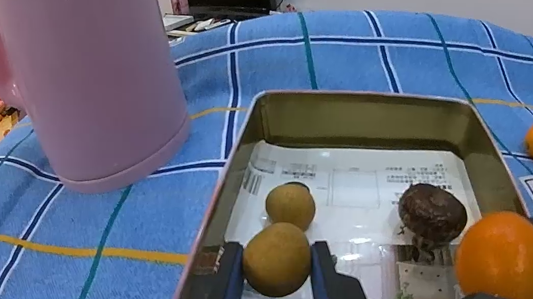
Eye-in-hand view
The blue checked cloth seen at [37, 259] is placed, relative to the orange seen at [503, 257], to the left in this shot.
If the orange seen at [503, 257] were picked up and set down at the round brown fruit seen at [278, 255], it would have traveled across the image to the left.
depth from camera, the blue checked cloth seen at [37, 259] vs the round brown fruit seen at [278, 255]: farther
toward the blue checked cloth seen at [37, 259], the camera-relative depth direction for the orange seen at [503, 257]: farther
